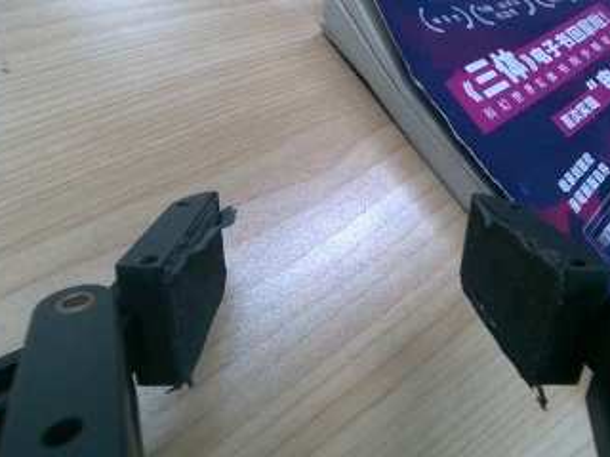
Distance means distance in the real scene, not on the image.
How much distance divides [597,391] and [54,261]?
129 millimetres

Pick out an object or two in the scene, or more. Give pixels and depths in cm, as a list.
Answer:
- magazine (582, 105): 16.1 cm

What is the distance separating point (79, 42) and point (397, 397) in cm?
16.2

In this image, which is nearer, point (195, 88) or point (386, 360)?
point (386, 360)

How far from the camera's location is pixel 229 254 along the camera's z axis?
0.404 feet

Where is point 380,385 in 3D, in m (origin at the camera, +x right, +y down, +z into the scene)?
(0.020, 0.043, 0.111)

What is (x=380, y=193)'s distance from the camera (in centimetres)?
14.0

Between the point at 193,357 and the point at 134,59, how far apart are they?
12.1 cm

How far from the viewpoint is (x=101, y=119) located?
13.9 cm

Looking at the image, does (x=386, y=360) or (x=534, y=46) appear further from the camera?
(x=534, y=46)

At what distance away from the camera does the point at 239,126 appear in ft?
0.48

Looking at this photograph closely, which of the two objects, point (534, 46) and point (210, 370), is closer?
point (210, 370)

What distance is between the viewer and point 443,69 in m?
0.15

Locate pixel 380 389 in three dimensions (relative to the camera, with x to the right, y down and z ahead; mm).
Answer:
(20, 43, 111)

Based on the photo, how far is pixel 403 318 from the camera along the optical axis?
0.395 ft

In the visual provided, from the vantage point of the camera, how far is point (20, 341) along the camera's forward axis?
10.6 cm

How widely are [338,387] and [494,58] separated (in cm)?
14.0

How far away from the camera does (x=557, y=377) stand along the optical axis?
0.244 feet
